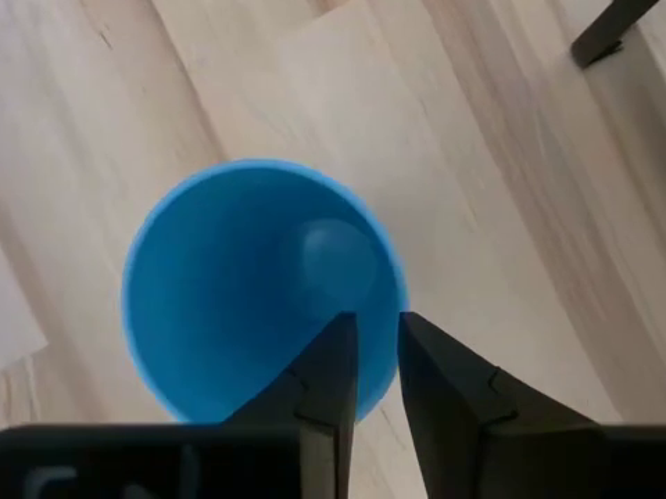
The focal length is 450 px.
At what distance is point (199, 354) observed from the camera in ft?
0.473

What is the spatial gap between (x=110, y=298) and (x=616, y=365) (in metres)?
0.250

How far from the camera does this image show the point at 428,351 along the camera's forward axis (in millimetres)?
83

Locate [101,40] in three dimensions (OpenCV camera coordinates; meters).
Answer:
(-0.117, -0.106, 0.230)

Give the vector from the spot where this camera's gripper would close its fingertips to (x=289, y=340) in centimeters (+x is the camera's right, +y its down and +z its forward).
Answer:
(-3.2, 2.0, 8.9)

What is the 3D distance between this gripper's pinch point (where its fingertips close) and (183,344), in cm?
6.7

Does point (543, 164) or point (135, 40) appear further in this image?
point (135, 40)

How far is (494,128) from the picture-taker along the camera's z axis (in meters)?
0.202

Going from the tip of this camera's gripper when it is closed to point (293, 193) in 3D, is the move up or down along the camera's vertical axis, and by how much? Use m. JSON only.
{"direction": "up", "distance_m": 0.039}

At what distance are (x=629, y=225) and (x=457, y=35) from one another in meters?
0.114

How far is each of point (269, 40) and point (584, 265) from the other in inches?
7.07

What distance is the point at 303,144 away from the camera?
217 mm

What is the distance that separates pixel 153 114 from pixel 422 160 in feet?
0.445

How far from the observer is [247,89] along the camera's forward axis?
0.721 feet

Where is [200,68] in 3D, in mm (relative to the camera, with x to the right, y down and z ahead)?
(-65, -89, 223)

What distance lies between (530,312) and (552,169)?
2.57 inches

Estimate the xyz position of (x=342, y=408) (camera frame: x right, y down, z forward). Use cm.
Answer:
(0.1, 2.2, 6.3)

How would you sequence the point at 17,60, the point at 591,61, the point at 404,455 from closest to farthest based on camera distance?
the point at 591,61 → the point at 404,455 → the point at 17,60

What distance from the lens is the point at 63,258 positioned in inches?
9.52

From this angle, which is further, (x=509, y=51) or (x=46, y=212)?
(x=46, y=212)

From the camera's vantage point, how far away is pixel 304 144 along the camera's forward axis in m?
0.217

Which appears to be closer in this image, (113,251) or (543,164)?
(543,164)

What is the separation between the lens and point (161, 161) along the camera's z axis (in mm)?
229

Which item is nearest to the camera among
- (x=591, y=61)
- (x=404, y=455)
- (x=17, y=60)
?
(x=591, y=61)

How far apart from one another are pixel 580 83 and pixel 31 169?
0.902 feet

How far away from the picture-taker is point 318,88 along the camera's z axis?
0.702 ft

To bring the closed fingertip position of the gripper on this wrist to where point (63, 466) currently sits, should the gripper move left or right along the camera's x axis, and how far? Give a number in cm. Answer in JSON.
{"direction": "left", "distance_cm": 3.4}
